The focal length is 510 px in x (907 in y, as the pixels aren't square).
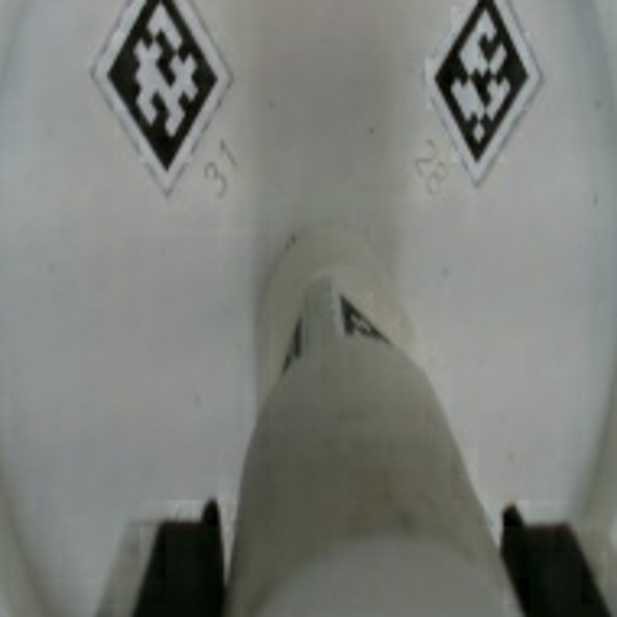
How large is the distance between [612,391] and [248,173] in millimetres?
120

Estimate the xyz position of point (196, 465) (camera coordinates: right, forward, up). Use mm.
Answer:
(-32, 151, -26)

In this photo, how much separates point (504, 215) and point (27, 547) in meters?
0.148

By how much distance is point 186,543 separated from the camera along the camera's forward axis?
8.2cm

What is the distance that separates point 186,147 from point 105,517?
0.214ft

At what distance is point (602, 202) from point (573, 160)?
0.013m

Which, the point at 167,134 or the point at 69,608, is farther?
the point at 69,608

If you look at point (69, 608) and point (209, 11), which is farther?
point (69, 608)

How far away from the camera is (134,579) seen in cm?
7.8

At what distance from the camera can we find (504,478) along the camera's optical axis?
0.530 ft

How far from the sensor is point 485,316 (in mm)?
153

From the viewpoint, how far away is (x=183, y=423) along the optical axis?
0.148m

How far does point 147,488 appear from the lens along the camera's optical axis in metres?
0.150

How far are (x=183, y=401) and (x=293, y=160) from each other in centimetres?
4.9

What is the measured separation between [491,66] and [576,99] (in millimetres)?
26

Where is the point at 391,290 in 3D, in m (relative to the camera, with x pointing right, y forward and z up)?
(0.024, 0.148, 0.003)

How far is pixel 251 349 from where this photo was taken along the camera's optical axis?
0.480ft

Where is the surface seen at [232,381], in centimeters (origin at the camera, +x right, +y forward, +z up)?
(-2.2, 14.7, -1.2)

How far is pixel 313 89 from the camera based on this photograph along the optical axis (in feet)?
0.445

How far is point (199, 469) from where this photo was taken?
0.151 metres

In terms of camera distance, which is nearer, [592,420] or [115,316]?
[115,316]
